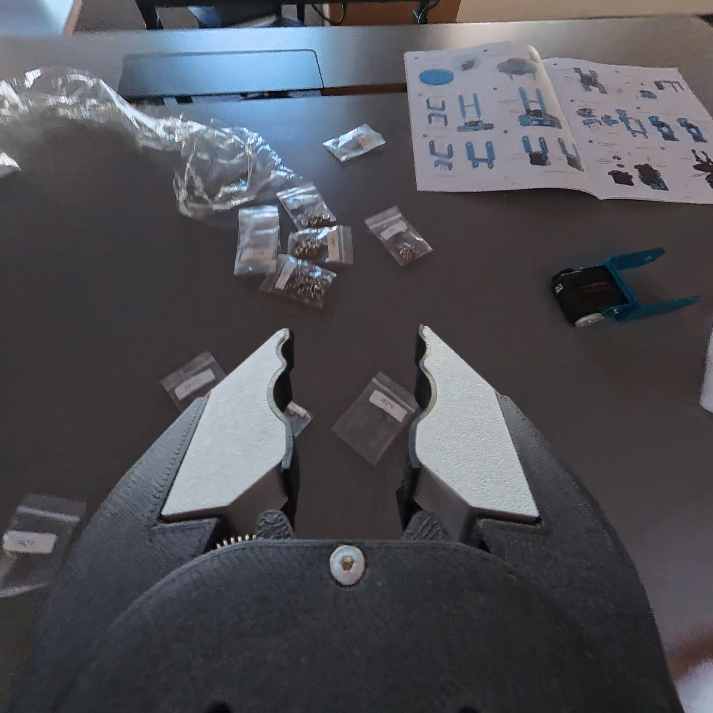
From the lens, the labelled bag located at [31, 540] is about 7 in away.
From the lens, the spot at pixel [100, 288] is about 10 in away.
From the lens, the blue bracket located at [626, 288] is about 10 in away.
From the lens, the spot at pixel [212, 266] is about 11 in away.
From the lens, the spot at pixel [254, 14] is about 61 in away.
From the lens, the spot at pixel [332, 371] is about 10 in away.
